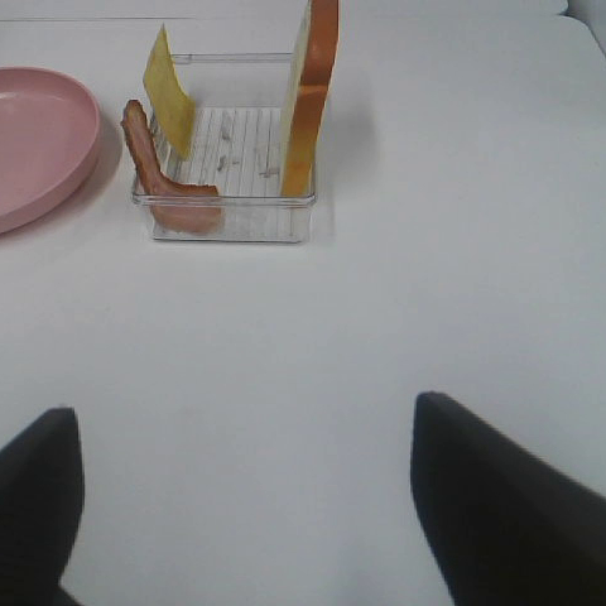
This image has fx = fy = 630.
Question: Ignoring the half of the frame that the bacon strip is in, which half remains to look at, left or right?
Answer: Right

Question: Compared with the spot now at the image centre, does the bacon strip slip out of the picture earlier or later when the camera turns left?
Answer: Later

